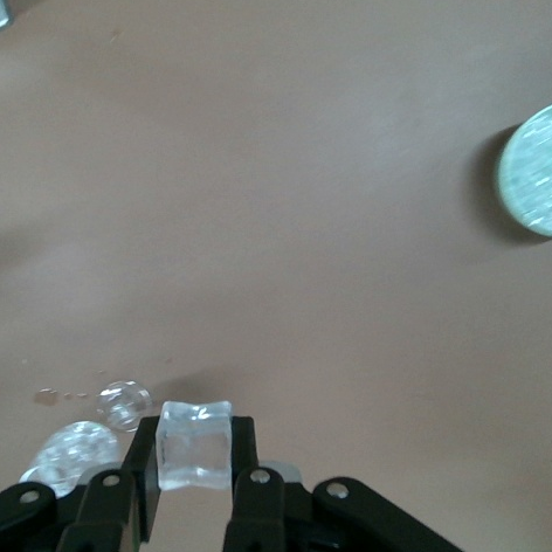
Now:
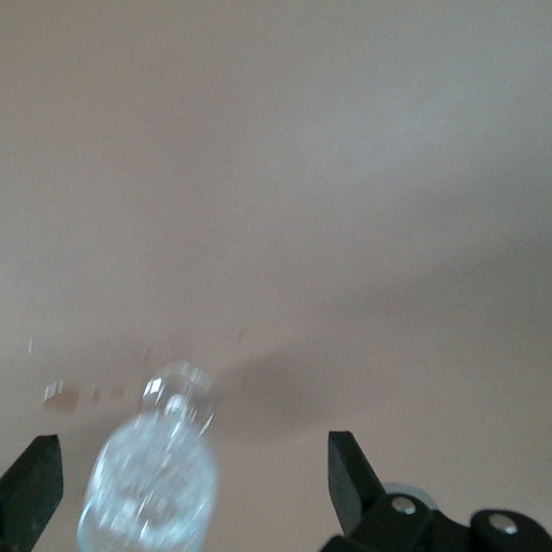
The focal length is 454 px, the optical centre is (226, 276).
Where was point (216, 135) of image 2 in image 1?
[147, 222]
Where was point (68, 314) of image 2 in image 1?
[50, 342]
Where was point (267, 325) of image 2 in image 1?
[184, 356]
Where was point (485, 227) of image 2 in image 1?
[345, 291]
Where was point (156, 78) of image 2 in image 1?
[104, 182]
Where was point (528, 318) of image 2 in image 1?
[377, 359]
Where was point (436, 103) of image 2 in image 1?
[307, 199]
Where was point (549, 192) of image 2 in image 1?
[394, 266]
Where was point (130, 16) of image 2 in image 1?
[86, 138]
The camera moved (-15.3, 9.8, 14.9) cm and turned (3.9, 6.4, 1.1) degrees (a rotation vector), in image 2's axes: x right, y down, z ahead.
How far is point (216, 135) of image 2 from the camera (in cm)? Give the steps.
In image 1: (147, 222)
Lens distortion: small
Without the rotation = (147, 222) rotated by (-3.9, -6.4, -1.1) degrees = (93, 254)
Disparity in x = 93 − 216 = -123 px
Pixels from centre = 93 − 226 = -133 px
Depth = (focal length × move right − pixels from centre × move ahead) / disparity = (454 × (-15.3) − (-133) × 14.9) / (-123) = (-6946.2 − (-1981.7)) / (-123) = -4964.5 / (-123) = 40.4 cm
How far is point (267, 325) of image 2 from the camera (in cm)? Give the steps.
In image 1: (184, 356)
Lens distortion: small
Without the rotation = (184, 356) rotated by (-3.9, -6.4, -1.1) degrees = (133, 391)
Disparity in x = 133 − 267 = -134 px
Pixels from centre = 133 − 226 = -93 px
Depth = (focal length × move right − pixels from centre × move ahead) / disparity = (454 × (-15.3) − (-93) × 14.9) / (-134) = (-6946.2 − (-1385.7)) / (-134) = -5560.5 / (-134) = 41.5 cm
